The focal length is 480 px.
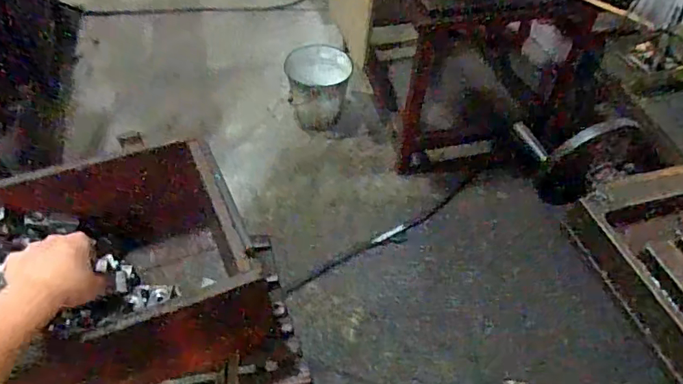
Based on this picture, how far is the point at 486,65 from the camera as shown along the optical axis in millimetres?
1675

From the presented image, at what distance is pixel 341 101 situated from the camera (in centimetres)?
183.0

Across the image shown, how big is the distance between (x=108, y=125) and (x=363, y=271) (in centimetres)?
106.5

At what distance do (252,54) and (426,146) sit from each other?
2.923 ft

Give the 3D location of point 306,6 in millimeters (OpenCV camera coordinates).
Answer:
(-185, -970, 2514)

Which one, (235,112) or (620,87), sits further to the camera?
(235,112)

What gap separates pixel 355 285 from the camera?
1499mm

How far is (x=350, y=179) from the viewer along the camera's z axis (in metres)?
1.748

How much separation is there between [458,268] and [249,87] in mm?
1112

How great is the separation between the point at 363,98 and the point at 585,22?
2.497 ft

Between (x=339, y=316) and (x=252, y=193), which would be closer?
(x=339, y=316)

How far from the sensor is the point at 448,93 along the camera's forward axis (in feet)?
5.712

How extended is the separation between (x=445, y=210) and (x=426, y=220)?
0.113m

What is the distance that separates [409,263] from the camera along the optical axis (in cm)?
151.6

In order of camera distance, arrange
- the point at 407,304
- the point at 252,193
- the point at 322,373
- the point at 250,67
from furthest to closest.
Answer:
the point at 250,67 → the point at 252,193 → the point at 407,304 → the point at 322,373

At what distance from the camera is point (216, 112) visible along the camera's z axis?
1.888 metres

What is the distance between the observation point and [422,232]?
1.641 meters

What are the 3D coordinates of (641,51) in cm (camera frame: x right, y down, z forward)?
(88.3, -41.4, 141.4)

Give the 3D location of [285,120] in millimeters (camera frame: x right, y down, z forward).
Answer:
(-223, -282, 1907)

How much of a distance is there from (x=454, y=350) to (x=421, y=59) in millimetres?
991

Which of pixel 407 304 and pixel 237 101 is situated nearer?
pixel 407 304

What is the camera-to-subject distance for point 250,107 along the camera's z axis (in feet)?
6.328

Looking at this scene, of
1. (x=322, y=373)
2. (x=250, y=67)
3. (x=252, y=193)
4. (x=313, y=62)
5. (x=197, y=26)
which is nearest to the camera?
(x=322, y=373)
